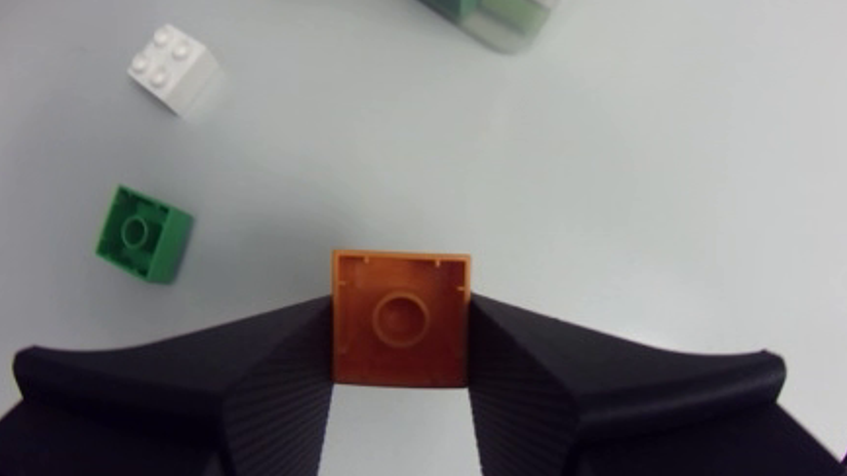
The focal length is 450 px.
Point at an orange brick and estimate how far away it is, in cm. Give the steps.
Position in the image: (399, 291)
Endpoints: (398, 386), (401, 255)
Size in the image = √((401 − 398)² + (386 − 255)²) = 131 px
Real size ≈ 3.0 cm
Distance from the camera = focal length × real size / size in the image = 450 × 3.0 / 131 = 10.3 cm
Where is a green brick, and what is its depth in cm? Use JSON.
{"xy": [143, 237], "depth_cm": 16.3}
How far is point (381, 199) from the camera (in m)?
0.18
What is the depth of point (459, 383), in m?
0.09
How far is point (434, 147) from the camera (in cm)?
18.5
